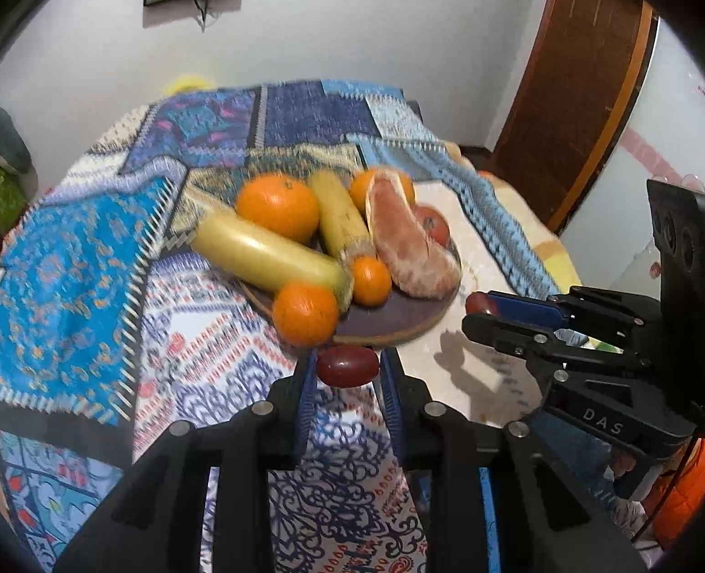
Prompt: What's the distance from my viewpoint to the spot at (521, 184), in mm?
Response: About 1710 millimeters

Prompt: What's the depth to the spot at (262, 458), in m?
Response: About 0.061 meters

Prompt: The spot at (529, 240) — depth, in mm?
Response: About 315 millimeters

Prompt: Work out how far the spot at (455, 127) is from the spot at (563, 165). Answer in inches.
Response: About 32.1 inches

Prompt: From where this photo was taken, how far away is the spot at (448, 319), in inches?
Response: About 8.5 inches

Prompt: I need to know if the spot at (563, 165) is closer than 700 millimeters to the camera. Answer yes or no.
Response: No

